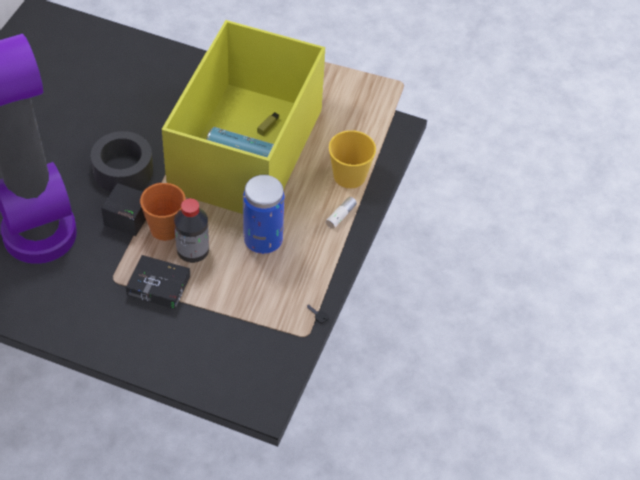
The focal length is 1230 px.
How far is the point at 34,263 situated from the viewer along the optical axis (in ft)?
7.120

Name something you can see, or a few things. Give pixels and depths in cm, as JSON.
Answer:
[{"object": "jar", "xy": [263, 214], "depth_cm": 211.0}]

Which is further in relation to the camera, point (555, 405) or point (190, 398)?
point (555, 405)

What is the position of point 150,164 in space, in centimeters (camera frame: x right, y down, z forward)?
(-31.4, -14.0, 228.0)

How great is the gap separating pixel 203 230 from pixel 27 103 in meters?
0.371

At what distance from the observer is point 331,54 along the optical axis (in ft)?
11.448

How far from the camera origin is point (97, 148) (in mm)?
2281

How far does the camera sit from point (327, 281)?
7.141 feet

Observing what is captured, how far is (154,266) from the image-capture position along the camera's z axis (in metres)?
2.147

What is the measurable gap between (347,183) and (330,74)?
302 millimetres

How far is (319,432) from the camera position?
2.759m

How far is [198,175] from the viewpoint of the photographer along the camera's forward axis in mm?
2215

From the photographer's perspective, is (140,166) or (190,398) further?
(140,166)

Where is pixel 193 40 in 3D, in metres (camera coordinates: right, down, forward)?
(-0.359, -0.567, 3.499)

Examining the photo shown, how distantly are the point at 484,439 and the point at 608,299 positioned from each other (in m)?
0.516

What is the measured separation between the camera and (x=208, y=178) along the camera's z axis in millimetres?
2212

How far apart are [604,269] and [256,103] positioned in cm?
110.9
